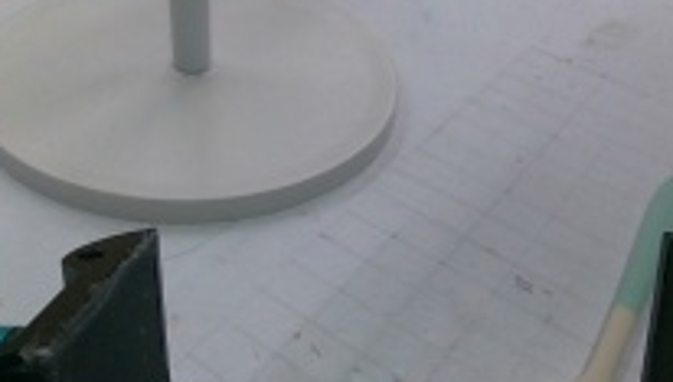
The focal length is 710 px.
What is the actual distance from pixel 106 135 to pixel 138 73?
5.1 cm

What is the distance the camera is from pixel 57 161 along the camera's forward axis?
0.297 m

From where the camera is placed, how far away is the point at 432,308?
270mm

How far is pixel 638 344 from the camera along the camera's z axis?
0.871 feet

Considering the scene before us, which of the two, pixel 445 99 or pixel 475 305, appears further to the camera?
pixel 445 99

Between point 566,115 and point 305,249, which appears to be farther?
point 566,115

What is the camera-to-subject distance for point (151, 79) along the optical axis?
1.146 feet

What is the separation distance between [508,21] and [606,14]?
0.075 metres

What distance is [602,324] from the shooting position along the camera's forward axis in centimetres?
27.2

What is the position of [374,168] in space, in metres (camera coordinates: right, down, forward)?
(0.017, -0.010, 0.331)

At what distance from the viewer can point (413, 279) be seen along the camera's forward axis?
0.917ft

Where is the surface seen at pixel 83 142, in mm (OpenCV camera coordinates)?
(-109, -21, 309)

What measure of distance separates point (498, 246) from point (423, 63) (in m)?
0.145

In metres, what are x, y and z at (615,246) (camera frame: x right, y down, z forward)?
(0.122, 0.024, 0.307)

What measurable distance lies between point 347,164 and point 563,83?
6.29 inches

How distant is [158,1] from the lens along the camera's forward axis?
406mm

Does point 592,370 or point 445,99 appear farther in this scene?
point 445,99

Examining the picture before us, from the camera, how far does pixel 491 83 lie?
0.399m

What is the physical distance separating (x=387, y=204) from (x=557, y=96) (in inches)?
5.58

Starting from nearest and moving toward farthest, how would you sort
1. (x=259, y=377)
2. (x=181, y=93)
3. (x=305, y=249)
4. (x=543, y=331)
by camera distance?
(x=259, y=377) < (x=543, y=331) < (x=305, y=249) < (x=181, y=93)

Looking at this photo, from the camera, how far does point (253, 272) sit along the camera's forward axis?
0.900ft

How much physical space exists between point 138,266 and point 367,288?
0.189m

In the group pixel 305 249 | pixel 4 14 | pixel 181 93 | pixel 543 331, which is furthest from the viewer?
pixel 4 14
